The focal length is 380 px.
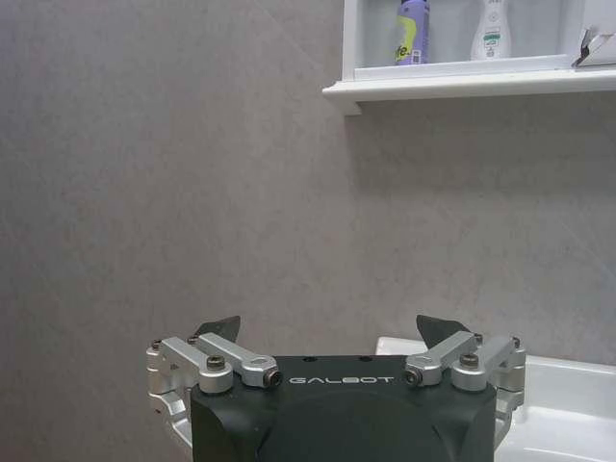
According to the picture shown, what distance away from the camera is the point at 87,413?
2.894ft

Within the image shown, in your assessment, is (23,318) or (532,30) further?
(23,318)

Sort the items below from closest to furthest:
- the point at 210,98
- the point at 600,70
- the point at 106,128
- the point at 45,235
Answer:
the point at 600,70 → the point at 210,98 → the point at 106,128 → the point at 45,235

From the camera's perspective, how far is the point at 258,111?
2.192ft

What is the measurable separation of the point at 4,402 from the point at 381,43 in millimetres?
1219

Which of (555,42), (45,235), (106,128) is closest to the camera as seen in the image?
(555,42)

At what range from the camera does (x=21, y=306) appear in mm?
905

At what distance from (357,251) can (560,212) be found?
0.30 m

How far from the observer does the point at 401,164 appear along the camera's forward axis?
59.7cm

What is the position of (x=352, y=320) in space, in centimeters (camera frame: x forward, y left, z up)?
(65.3, -7.5, -14.7)

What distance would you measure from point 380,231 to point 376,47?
29.1 cm

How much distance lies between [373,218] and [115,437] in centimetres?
78.1

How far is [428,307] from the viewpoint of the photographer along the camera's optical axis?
1.997ft

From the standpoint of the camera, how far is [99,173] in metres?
0.79

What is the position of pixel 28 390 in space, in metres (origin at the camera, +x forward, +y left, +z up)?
(0.932, 0.701, -0.385)

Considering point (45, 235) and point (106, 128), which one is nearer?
point (106, 128)

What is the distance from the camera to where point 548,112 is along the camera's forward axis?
20.76 inches

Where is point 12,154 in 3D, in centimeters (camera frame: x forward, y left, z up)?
(85.6, 68.2, 18.7)

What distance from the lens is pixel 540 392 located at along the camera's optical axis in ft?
1.77

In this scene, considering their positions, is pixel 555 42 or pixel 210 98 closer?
pixel 555 42

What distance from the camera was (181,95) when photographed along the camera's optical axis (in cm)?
71.1

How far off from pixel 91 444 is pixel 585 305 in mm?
1059

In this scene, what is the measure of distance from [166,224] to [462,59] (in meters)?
0.60
